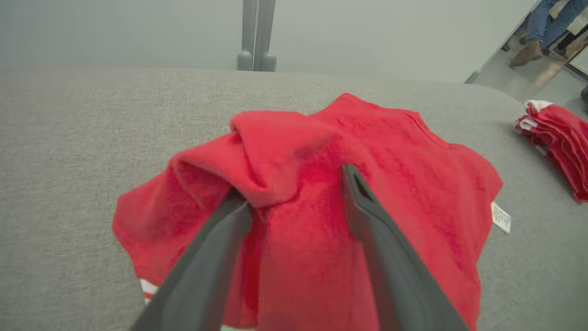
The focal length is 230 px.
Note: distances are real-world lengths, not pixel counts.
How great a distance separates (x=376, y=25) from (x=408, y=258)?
2.481 ft

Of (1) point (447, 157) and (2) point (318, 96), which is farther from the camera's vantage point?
(2) point (318, 96)

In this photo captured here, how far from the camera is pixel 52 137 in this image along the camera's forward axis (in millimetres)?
189

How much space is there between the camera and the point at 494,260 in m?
0.204

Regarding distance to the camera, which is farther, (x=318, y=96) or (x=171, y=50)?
(x=171, y=50)

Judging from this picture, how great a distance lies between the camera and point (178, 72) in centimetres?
29.3

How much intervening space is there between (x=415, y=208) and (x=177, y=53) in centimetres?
62.3

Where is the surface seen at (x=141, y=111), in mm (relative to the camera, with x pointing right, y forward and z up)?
(-158, 229, 49)

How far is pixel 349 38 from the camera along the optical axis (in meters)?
0.664

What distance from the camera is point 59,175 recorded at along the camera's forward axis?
0.169 meters

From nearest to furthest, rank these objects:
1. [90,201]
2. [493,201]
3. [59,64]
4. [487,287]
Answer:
[90,201], [487,287], [493,201], [59,64]

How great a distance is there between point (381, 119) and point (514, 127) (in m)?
0.292

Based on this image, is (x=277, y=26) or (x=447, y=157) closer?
(x=447, y=157)

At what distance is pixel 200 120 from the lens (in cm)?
23.5

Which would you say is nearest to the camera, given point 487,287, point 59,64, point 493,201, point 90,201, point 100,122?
point 90,201

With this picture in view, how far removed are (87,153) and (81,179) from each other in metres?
0.028

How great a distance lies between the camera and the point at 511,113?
0.432 meters

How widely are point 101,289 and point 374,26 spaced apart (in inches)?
30.99

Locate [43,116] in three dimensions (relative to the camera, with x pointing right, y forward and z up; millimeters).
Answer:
(-239, 202, 40)

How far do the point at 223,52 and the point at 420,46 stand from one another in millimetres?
647

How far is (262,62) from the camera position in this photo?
65.0cm

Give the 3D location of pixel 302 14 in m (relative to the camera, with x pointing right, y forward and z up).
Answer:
(0.021, 0.578, 0.373)

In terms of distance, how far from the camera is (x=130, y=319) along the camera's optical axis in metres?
0.127
